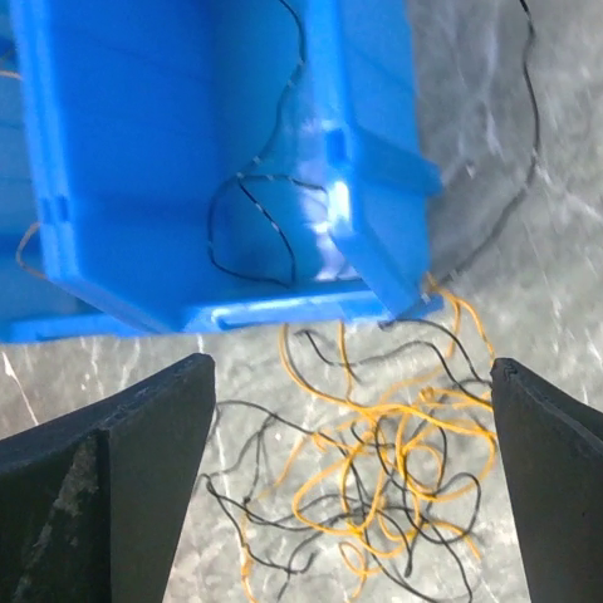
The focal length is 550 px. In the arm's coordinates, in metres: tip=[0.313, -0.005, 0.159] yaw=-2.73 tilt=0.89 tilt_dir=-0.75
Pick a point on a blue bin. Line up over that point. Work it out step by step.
Blue bin: at (156, 76)
Where the gripper would land: (488, 315)
Offset right in the image: about -0.169 m
Offset up in the image: about 0.128 m
Image right, in the arm's axes = (cos(yaw), sin(yaw)) = (cos(-2.73), sin(-2.73)) = (-0.916, -0.400)
Image up, in the arm's axes = (-sin(yaw), cos(yaw)) = (0.400, -0.916)
Move = offset right * image right + offset up * image up = -0.169 * (-0.916, -0.400) + 0.128 * (0.400, -0.916) = (0.206, -0.050) m
New position = tip + move = (0.313, -0.005) + (0.206, -0.050) = (0.519, -0.055) m
Distance to move = sqrt(0.206^2 + (-0.050)^2) = 0.212 m
Lined up before the move (within 0.02 m)? 0.212 >= 0.02, so no
